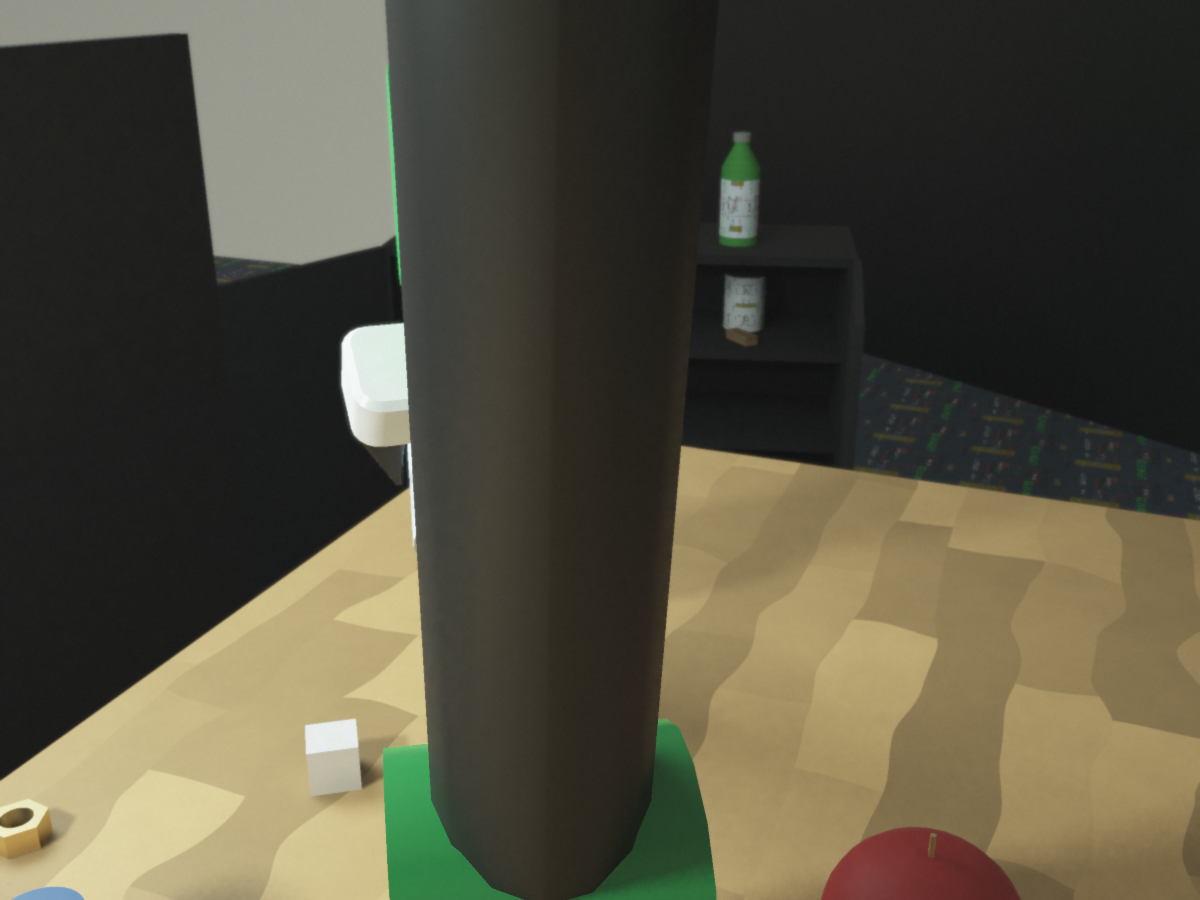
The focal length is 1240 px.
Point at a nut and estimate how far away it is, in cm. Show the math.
Location: (23, 828)
Edge pixels: (26, 800), (26, 853)
Size in the image = 853 - 800 = 53 px
Physical size ≈ 2.7 cm
Depth = focal length · physical size / size in the image = 1240 · 2.7 / 53 = 63.2 cm
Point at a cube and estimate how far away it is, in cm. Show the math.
Location: (333, 757)
Edge pixels: (329, 722), (336, 792)
Size in the image = √((336 - 329)² + (792 - 722)²) = 70 px
Physical size ≈ 3.6 cm
Depth = focal length · physical size / size in the image = 1240 · 3.6 / 70 = 63.8 cm
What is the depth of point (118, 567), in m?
1.198
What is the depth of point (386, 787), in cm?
39.4
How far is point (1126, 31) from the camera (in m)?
3.481
